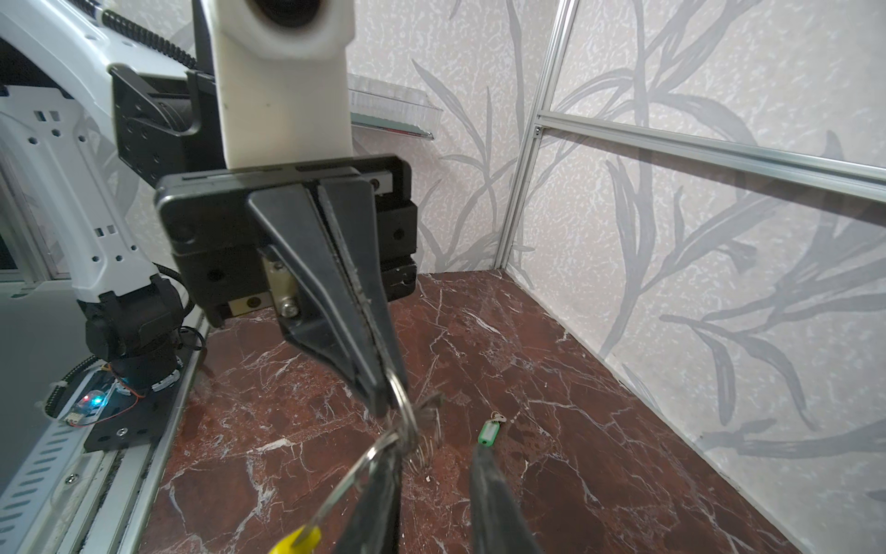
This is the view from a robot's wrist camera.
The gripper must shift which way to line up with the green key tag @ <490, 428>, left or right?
For the green key tag @ <490, 428>, it's right.

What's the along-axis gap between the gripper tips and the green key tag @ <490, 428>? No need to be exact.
Approximately 10 in.

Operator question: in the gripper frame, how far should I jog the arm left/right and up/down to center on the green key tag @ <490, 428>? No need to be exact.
Go 4 in to the right and 12 in down.

